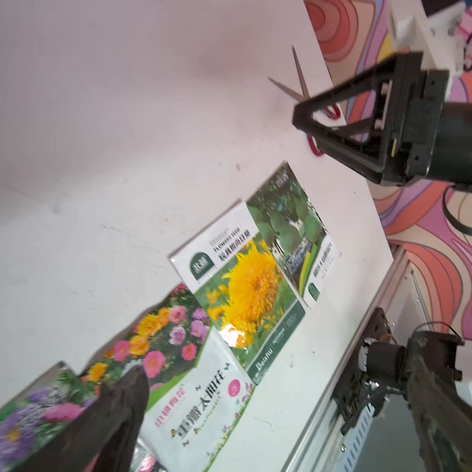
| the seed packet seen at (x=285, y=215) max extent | 17.7 cm |
